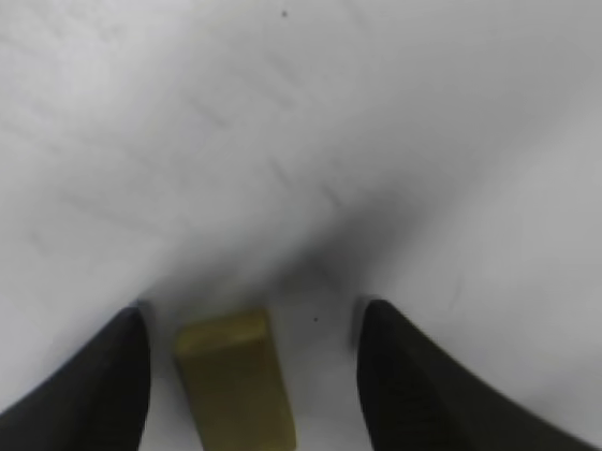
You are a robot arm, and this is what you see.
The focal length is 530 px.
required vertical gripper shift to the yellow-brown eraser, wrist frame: 4 mm down.
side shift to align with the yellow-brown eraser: 5 mm to the left.
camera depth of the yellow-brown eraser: 116 mm.
